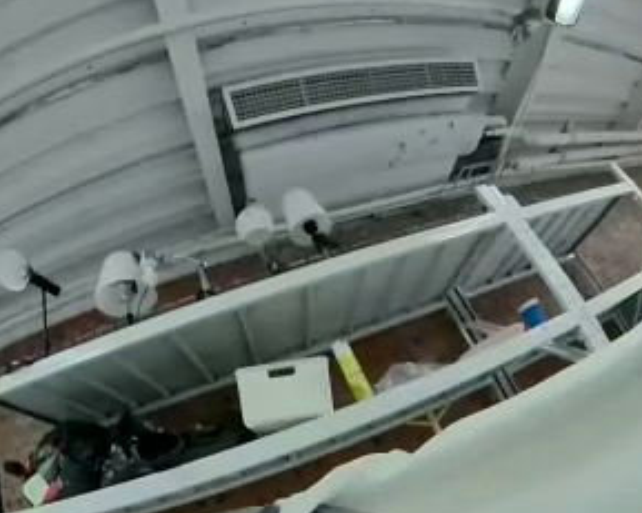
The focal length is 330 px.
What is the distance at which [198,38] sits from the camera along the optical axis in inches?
49.32

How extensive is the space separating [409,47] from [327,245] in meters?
1.25

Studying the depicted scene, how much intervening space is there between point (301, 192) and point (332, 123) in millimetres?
490

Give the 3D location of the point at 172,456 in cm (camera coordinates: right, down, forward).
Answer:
(-33.3, 43.7, 61.1)

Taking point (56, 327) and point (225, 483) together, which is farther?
point (56, 327)

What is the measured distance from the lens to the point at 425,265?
1260 millimetres

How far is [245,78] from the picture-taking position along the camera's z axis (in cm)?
148.5

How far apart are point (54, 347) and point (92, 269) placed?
1.814ft

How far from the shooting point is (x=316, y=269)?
0.97 meters

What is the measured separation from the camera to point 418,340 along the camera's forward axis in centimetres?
153.3

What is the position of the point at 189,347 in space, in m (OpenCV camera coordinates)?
(-0.433, 0.289, 1.022)

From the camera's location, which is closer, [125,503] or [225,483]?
[125,503]

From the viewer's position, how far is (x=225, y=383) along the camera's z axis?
1.32 m

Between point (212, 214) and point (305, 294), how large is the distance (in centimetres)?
114.7

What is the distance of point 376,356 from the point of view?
4.835 ft

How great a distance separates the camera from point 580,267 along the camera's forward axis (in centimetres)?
184.8

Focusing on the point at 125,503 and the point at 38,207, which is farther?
the point at 38,207
